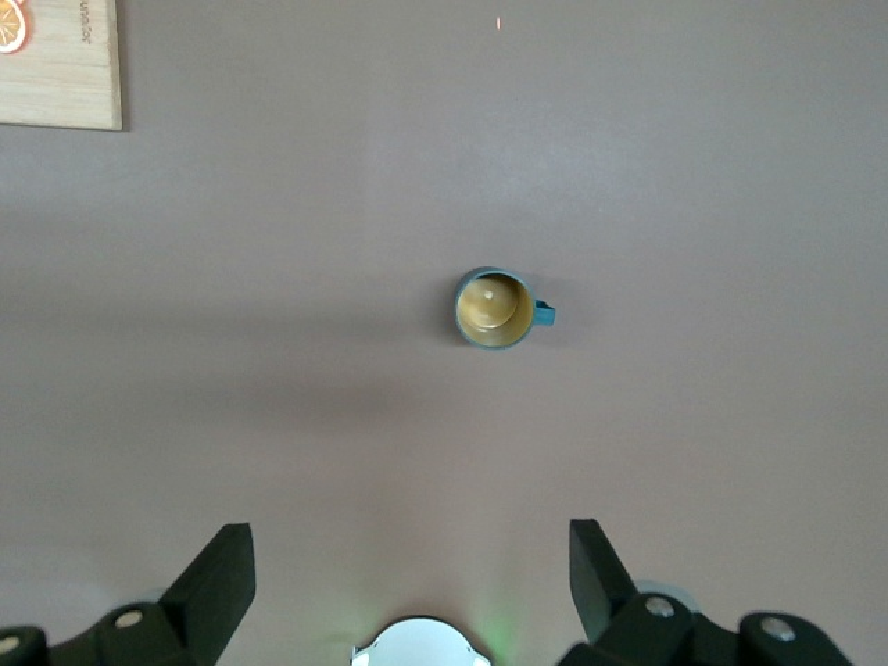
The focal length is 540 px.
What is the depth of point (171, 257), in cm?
62.7
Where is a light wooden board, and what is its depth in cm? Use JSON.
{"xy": [60, 82], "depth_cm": 58.1}
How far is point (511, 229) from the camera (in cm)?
61.9
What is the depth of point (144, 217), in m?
0.619
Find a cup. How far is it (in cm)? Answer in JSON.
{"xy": [497, 311], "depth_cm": 62.4}
